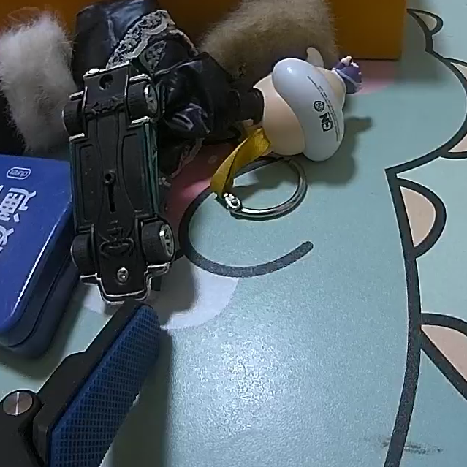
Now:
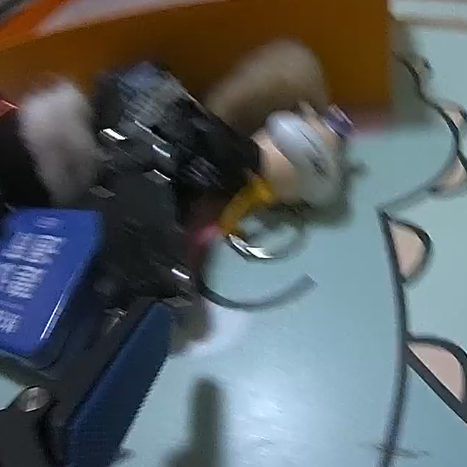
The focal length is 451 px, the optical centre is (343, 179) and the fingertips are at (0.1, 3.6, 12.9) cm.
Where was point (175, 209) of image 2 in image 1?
[160, 158]
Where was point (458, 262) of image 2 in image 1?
out of view
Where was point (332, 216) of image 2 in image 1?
[336, 174]
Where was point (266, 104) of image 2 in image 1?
[269, 48]
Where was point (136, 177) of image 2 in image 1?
[118, 122]
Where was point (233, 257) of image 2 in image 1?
[224, 216]
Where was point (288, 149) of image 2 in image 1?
[294, 100]
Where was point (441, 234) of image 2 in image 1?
[453, 200]
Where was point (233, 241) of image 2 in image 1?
[225, 198]
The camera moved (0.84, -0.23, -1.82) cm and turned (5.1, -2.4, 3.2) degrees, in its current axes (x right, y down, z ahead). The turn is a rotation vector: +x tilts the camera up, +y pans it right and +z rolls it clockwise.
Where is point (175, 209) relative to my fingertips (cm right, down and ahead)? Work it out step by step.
In image 1: (160, 158)
Lens distortion: too large to triangulate
Estimated depth ≈ 15.5 cm
Right of the camera ≈ -6.1 cm
Down from the camera ≈ 1.1 cm
Offset = (right, down, depth) - fingertips = (-6.1, 1.1, 15.5) - (0.1, 3.6, 12.9) = (-6.2, -2.5, 2.6) cm
Between the fingers? no
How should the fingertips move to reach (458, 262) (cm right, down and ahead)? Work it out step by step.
In image 1: out of view, so can't triangulate
Estimated depth ≈ 15.9 cm
Right of the camera ≈ 4.2 cm
Down from the camera ≈ 3.1 cm
Offset = (right, down, depth) - fingertips = (4.2, 3.1, 15.9) - (0.1, 3.6, 12.9) = (4.1, -0.5, 3.0) cm
Between the fingers? no
